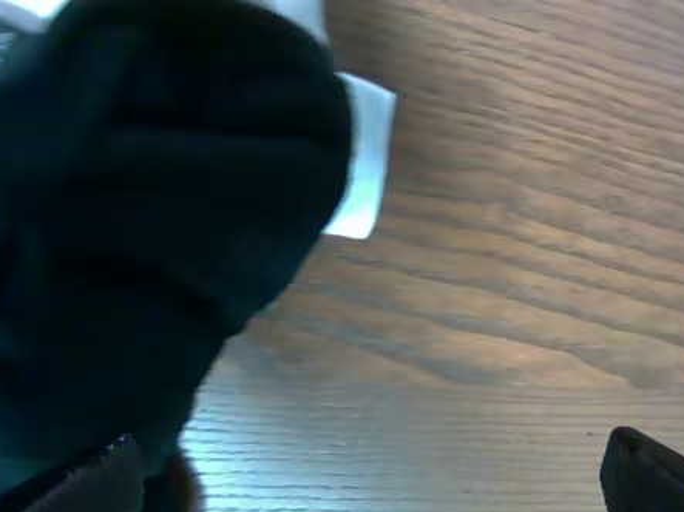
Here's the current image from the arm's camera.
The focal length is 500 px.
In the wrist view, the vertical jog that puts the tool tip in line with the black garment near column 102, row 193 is 1.5 inches up.
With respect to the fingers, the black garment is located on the left.
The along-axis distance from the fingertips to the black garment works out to 1.9 inches.
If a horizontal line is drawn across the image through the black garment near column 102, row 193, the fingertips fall below it.
